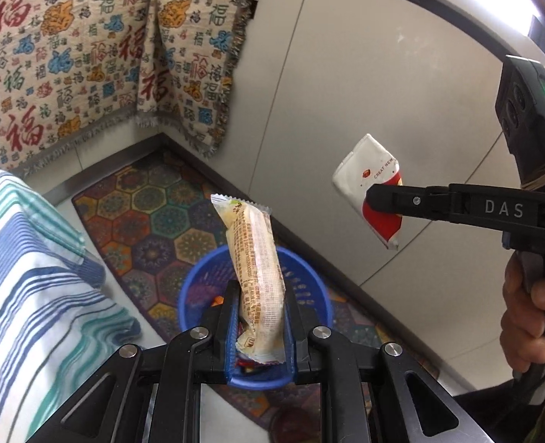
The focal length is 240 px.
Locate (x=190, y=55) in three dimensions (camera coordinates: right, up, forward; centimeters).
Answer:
(-19.4, 41.1, 45.0)

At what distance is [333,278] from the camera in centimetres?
68.1

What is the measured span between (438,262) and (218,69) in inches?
26.35

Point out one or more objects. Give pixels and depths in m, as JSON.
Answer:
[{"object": "blue trash basket", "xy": [192, 280], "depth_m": 0.356}, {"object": "tan snack wrapper", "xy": [257, 265], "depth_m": 0.108}]

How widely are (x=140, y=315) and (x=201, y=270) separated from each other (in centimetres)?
29.1

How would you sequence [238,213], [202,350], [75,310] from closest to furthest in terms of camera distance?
[202,350] → [238,213] → [75,310]

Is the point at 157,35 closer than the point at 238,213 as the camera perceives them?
No

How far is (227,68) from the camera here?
475mm

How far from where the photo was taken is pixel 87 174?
2.101 feet

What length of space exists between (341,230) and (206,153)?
432mm

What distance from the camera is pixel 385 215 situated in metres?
0.151

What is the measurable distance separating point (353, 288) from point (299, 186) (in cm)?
33.0

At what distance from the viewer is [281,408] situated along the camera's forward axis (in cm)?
44.7

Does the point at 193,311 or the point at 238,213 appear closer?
the point at 238,213

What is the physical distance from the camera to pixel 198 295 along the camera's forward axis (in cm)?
40.7

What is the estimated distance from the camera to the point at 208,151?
0.650 metres

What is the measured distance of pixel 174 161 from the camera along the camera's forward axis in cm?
87.5

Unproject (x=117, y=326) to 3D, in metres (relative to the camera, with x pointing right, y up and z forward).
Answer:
(-0.248, -0.171, 0.295)
